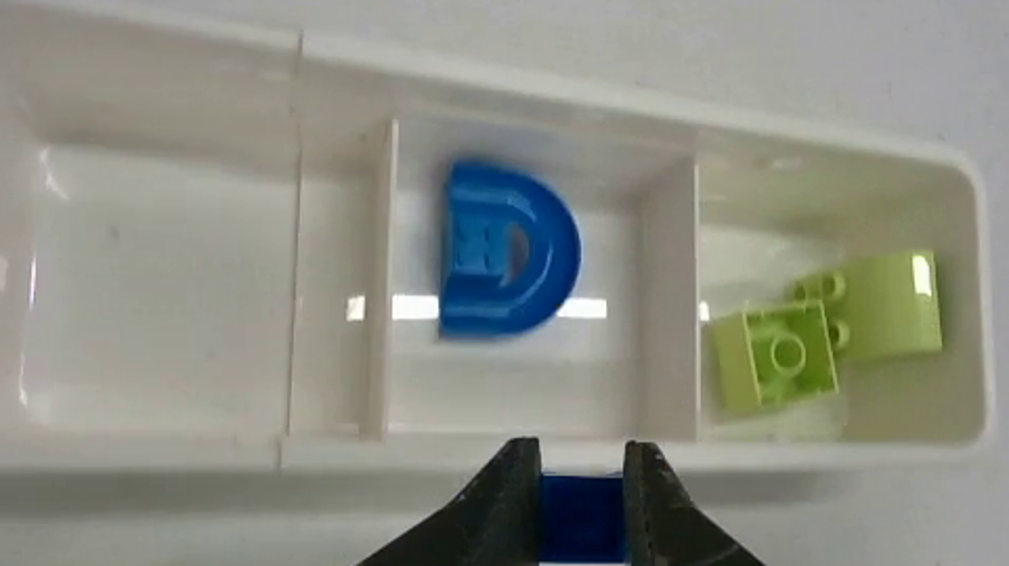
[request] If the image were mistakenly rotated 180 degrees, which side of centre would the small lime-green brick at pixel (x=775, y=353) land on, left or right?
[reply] left
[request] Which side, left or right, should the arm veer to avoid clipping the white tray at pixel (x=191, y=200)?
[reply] right
